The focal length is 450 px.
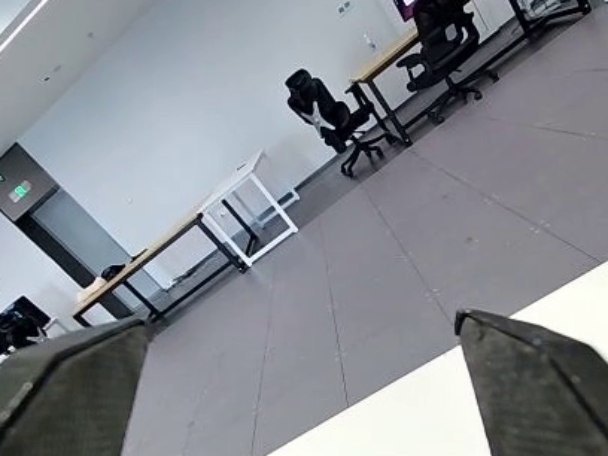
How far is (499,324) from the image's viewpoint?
3.25 inches

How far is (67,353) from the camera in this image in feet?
0.239

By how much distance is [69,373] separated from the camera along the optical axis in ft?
0.226

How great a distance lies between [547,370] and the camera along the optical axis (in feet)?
0.216

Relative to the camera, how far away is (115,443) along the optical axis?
0.076 m

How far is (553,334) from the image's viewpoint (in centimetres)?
7.2

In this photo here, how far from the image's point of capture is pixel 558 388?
63mm
